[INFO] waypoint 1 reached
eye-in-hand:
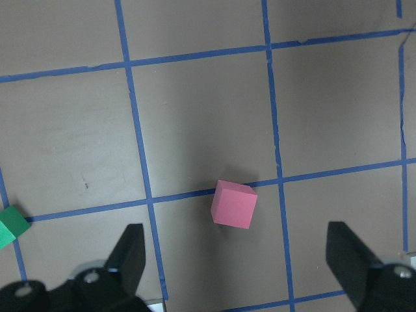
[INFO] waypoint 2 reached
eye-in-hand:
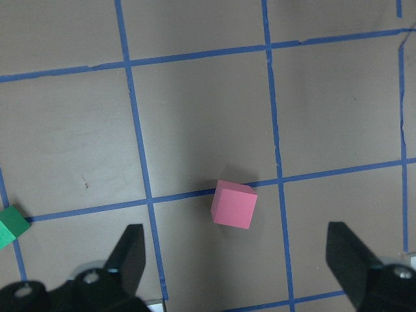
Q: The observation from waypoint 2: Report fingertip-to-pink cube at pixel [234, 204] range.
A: approximately 33.0 cm
